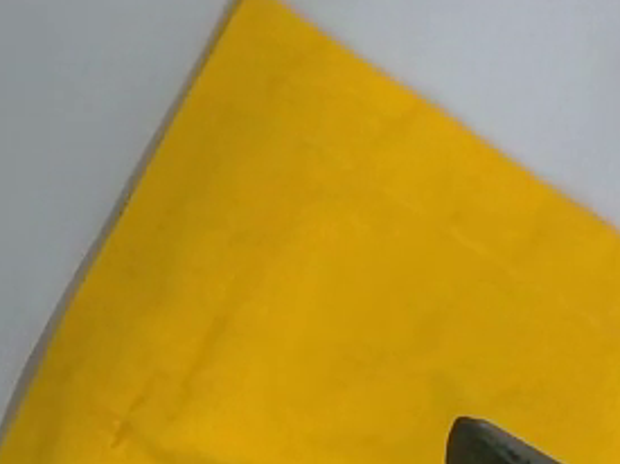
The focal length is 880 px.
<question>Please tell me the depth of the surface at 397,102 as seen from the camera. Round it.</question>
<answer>16 in.</answer>
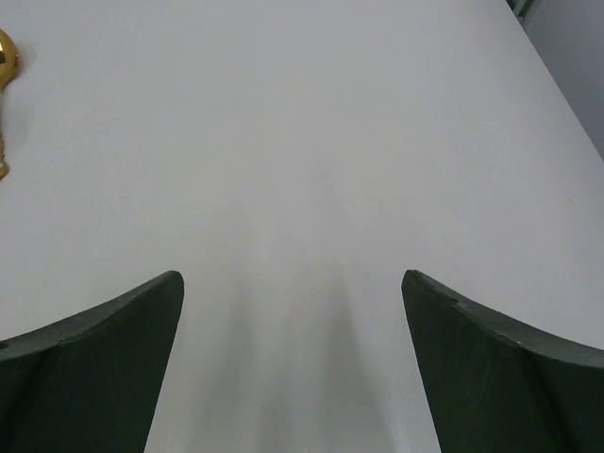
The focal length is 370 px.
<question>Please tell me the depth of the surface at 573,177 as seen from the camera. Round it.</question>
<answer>11 in.</answer>
